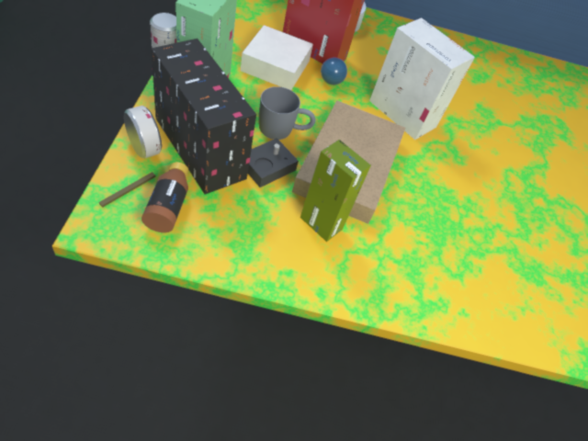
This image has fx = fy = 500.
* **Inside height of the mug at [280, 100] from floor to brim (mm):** 65 mm
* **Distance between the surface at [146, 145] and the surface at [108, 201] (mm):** 110 mm
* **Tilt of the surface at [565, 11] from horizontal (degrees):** 90 deg
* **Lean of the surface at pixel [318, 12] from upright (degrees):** 0 deg
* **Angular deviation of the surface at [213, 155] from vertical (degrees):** 0 deg
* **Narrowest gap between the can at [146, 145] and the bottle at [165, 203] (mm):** 35 mm
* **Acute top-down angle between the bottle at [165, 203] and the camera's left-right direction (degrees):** 81 deg
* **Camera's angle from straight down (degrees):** 37 deg
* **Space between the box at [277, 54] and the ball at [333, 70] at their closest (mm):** 38 mm
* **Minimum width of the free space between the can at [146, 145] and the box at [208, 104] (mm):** 31 mm
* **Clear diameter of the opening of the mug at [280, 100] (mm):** 71 mm
